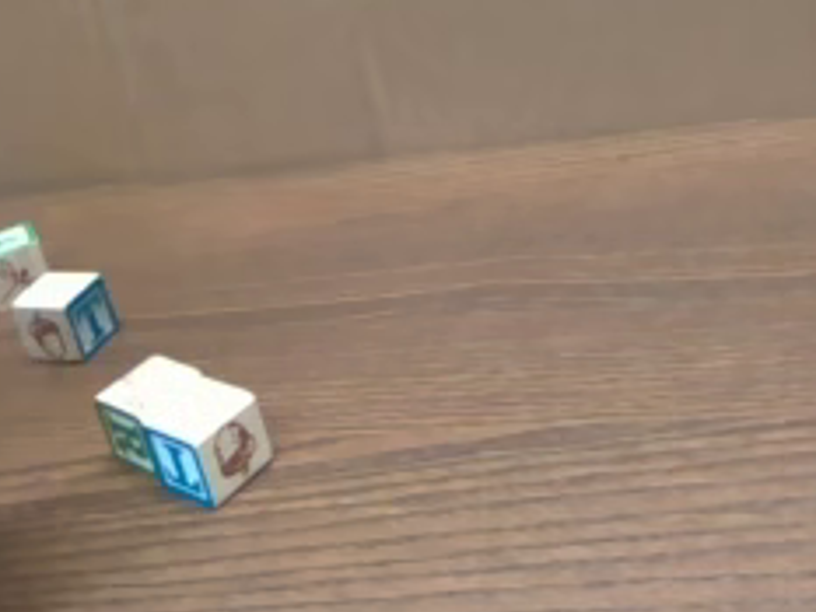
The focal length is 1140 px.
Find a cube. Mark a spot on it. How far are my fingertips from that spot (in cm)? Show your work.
Where the fingertips would meet: pixel (436, 604), depth ≈ 9.5 cm
Cube: pixel (64, 309), depth ≈ 50.4 cm
Forward = object depth - fingertip depth = 50.4 - 9.5 = 40.9 cm
Right of the fingertips ≈ -16.6 cm
Down from the fingertips ≈ 1.9 cm
Total distance = sqrt(forward^2 + right^2 + down^2) = sqrt(40.9^2 + (-16.6)^2 + 1.9^2) = 44.2 cm
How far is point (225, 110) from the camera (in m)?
0.667
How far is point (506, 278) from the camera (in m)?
0.508
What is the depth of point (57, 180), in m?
0.713
